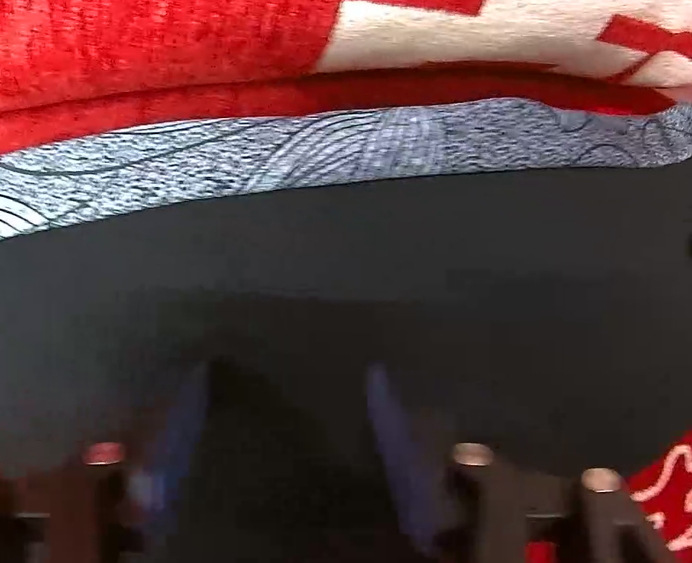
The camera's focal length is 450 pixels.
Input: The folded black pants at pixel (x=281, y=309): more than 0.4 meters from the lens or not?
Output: no
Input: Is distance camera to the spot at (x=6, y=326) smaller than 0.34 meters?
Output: yes
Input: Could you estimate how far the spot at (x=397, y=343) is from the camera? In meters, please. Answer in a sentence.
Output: The z-distance from the camera to the spot at (x=397, y=343) is 0.173 meters.
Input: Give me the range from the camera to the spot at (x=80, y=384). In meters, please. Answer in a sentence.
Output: From where the picture was taken, the spot at (x=80, y=384) is about 0.146 meters away.
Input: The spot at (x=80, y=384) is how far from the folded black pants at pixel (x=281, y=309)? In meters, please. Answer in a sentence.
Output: The Euclidean distance from the folded black pants at pixel (x=281, y=309) to the spot at (x=80, y=384) measures 0.085 meters.
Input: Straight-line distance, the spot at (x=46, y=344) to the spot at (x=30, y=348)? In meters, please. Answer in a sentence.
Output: The spot at (x=30, y=348) lies at a distance from the spot at (x=46, y=344) of about 0.008 meters.
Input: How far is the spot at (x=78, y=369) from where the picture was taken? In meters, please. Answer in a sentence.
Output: The spot at (x=78, y=369) lies at roughly 0.148 meters from the camera.
